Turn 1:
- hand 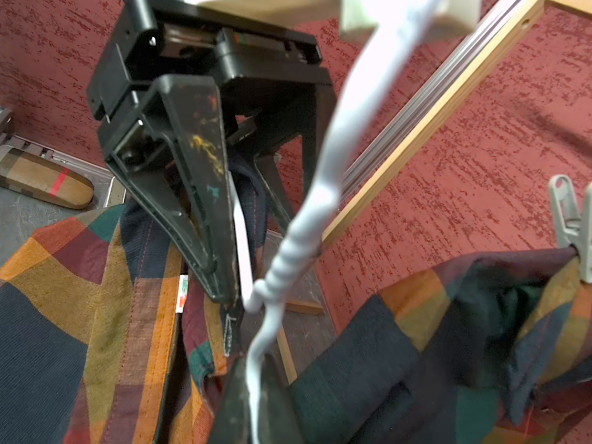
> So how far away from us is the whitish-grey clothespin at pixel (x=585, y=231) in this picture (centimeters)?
Approx. 19.7 cm
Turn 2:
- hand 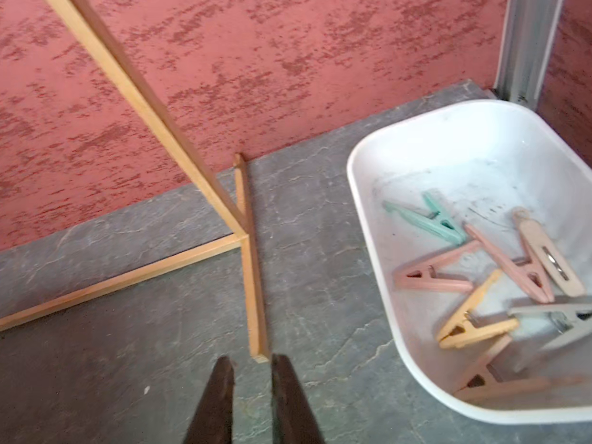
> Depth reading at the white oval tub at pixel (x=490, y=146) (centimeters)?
Approx. 35.4 cm
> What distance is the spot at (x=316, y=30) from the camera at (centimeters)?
Approx. 35.9 cm
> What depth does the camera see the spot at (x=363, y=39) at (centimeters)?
Approx. 37.7 cm
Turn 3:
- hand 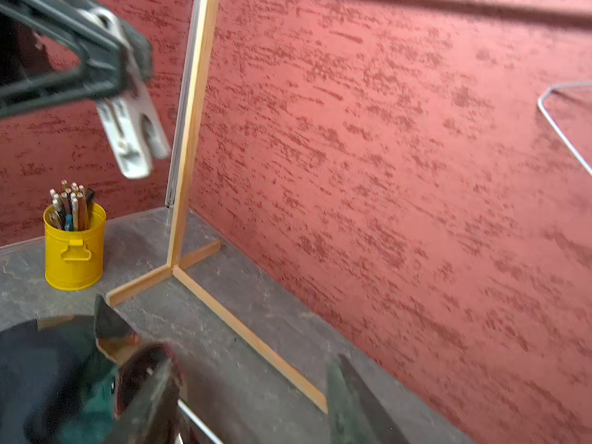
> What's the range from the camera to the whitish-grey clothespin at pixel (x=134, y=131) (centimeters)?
Approx. 11.0 cm
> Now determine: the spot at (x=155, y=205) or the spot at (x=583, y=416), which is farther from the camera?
The spot at (x=155, y=205)
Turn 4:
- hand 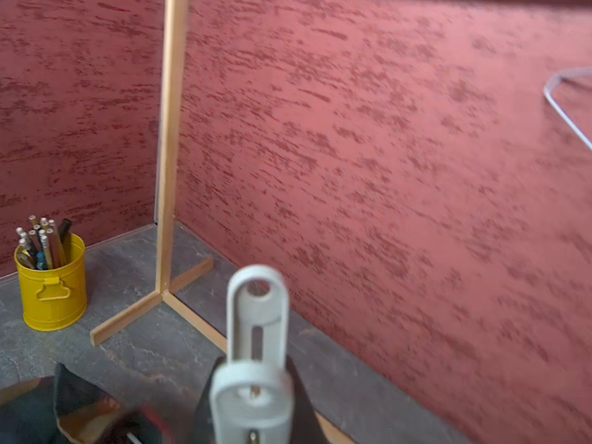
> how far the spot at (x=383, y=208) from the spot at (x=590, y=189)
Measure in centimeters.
Approx. 22.1 cm
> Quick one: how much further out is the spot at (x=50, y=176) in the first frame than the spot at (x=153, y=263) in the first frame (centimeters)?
Approx. 28.9 cm
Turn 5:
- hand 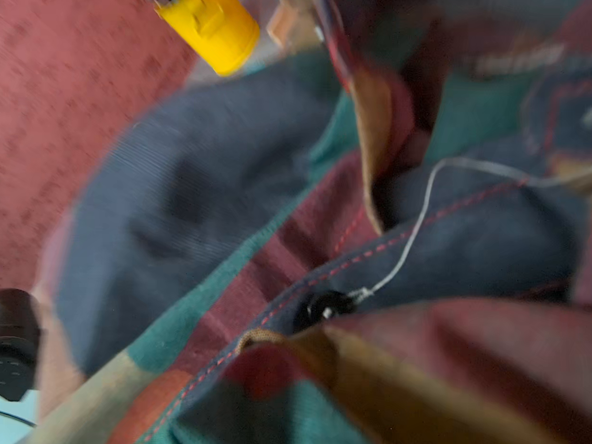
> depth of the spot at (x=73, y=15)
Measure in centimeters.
Approx. 44.8 cm
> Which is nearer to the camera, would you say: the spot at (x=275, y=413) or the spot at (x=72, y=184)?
The spot at (x=275, y=413)
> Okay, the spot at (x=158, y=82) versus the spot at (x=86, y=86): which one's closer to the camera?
The spot at (x=86, y=86)
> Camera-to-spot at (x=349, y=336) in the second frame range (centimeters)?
Approx. 31.9 cm
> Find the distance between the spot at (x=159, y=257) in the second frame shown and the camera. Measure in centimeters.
Approx. 44.4 cm
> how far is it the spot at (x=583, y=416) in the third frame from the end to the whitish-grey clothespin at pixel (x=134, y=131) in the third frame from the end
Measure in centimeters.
Approx. 62.0 cm
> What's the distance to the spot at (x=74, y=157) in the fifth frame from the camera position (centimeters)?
Approx. 53.5 cm
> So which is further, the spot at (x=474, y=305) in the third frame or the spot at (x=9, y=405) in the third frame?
The spot at (x=474, y=305) in the third frame
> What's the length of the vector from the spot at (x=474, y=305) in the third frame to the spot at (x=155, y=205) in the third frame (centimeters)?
Approx. 74.4 cm
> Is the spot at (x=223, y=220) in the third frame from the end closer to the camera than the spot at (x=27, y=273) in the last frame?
No
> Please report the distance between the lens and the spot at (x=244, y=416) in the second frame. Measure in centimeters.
Approx. 30.7 cm
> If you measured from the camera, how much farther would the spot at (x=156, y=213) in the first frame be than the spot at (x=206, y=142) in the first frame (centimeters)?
Approx. 2.7 cm
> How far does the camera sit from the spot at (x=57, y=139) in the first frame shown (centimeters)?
Approx. 57.4 cm
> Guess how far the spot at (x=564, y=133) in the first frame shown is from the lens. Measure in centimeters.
Approx. 53.8 cm
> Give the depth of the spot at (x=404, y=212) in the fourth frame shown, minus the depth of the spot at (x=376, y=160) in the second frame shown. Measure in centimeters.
13.7 cm
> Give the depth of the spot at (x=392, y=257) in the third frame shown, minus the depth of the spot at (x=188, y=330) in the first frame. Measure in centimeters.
42.4 cm
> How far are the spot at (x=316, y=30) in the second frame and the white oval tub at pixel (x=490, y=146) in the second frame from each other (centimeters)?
Approx. 21.6 cm
